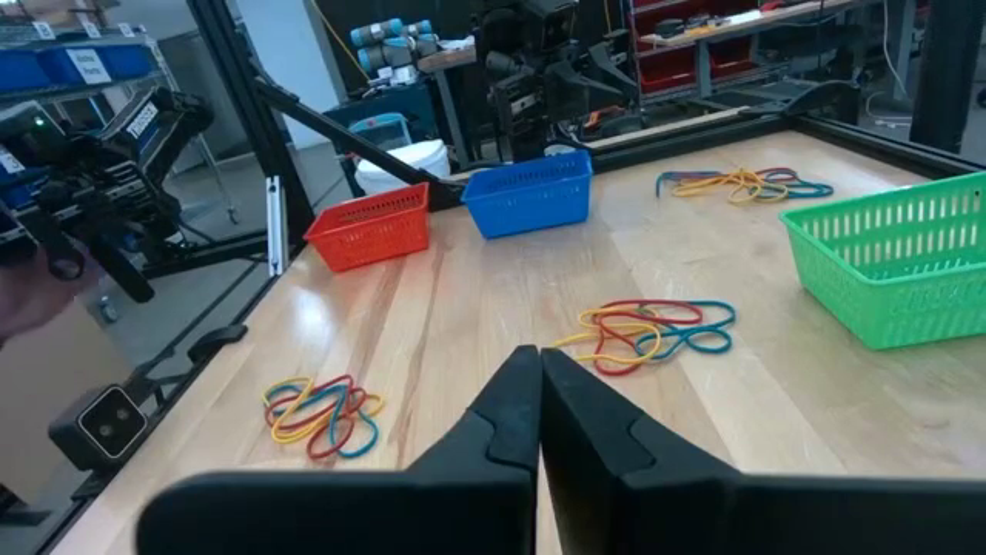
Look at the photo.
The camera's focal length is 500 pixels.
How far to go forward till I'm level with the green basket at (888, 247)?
Around 250 millimetres.
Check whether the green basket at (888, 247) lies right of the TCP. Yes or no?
Yes.
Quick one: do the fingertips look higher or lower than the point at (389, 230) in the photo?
Lower.
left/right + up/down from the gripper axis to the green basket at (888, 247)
Right 274 millimetres, then down 49 millimetres.
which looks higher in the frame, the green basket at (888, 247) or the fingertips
The green basket at (888, 247).
